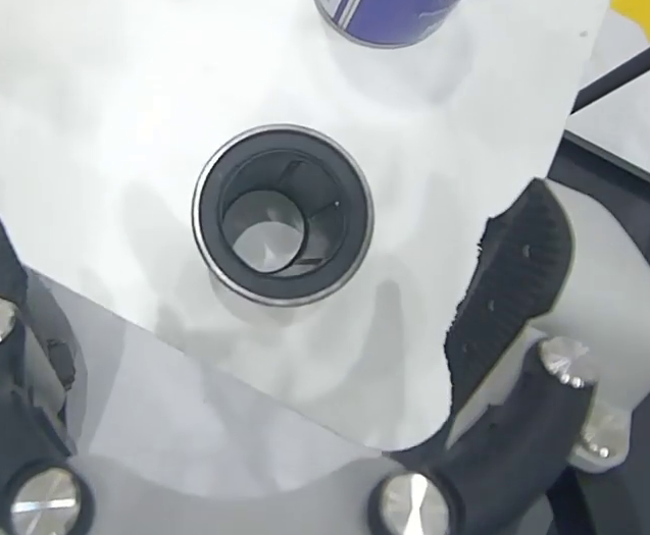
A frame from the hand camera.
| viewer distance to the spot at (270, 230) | 203 millimetres |
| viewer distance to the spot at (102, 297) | 191 millimetres |
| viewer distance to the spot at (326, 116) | 209 millimetres |
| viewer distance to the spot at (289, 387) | 206 millimetres |
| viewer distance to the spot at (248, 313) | 203 millimetres |
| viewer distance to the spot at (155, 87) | 196 millimetres |
